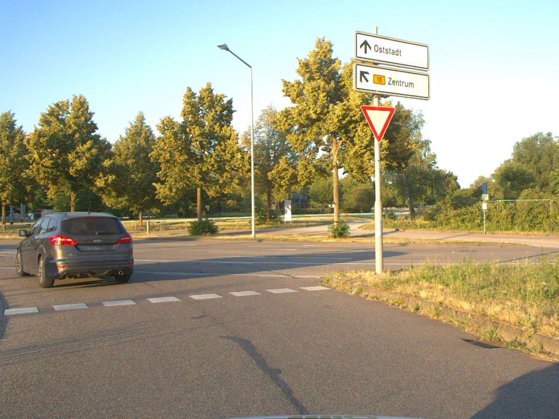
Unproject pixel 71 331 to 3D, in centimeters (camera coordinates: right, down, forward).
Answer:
(-270, 151, 747)

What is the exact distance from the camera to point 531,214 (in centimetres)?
3365

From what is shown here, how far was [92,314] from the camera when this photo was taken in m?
8.65

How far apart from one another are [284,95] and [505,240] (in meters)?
13.8

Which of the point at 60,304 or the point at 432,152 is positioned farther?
the point at 432,152

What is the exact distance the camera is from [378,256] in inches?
771

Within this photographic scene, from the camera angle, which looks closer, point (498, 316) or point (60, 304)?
point (498, 316)

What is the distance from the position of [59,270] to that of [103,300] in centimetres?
137

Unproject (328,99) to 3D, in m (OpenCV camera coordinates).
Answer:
(2.65, -5.70, 30.55)

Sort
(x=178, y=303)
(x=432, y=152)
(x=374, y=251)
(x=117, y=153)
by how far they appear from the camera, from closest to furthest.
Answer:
(x=178, y=303) < (x=374, y=251) < (x=117, y=153) < (x=432, y=152)

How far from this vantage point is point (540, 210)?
33574mm

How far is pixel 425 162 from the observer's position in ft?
189

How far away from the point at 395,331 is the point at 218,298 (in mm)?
3890

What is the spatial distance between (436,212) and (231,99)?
17104 mm

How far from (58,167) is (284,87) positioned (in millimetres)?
17566

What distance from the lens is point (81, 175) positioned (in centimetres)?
3892

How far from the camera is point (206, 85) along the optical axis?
35.6 metres

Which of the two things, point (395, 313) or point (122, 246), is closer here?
point (395, 313)

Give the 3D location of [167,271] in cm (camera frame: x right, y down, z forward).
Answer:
(-292, 155, 1493)

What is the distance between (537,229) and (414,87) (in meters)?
23.4

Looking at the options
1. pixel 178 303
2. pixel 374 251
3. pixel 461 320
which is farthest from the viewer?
pixel 374 251

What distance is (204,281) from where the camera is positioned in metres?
12.5

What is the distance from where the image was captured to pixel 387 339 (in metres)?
6.68
